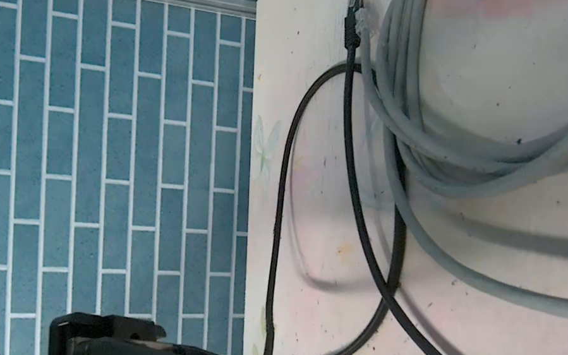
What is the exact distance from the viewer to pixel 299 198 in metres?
0.453

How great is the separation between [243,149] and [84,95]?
0.248 meters

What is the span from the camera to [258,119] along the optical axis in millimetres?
609

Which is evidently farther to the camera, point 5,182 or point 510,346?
point 5,182

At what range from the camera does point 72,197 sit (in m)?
0.590

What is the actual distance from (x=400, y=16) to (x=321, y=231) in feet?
0.569

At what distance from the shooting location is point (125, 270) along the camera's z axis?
606 mm

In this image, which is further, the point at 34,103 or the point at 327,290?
the point at 34,103

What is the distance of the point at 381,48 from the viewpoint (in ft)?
0.992

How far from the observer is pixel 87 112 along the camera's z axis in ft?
2.011

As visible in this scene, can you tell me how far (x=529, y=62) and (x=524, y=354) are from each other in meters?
0.122

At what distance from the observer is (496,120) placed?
229 millimetres

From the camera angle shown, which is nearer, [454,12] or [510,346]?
[510,346]

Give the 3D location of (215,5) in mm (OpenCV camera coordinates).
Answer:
(-108, -240, 688)

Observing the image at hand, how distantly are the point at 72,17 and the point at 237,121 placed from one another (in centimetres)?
27.5

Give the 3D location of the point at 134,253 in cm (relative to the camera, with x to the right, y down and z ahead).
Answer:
(-22.6, 10.9, 61.3)

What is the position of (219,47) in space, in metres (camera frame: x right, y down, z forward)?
(-0.105, -0.185, 0.700)

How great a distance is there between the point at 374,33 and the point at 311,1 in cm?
14.4

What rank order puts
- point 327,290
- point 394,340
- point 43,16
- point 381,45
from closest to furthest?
point 394,340 < point 381,45 < point 327,290 < point 43,16

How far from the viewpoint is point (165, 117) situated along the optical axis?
65.5 cm

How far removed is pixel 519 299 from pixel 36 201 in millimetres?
590

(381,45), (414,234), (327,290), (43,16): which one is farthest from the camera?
(43,16)

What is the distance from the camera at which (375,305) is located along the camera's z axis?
304 mm
